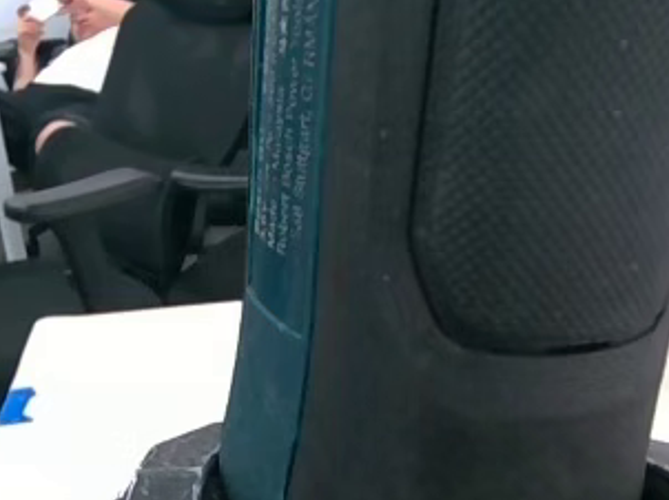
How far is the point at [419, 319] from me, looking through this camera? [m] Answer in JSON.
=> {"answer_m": 0.061}
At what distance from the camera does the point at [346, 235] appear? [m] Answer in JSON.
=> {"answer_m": 0.062}
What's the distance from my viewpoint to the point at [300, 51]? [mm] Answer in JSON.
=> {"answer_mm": 64}
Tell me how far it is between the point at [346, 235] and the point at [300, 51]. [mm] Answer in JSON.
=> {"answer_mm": 14}
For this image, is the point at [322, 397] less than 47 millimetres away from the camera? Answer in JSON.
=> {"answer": false}
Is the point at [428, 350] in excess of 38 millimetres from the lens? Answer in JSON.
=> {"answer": true}
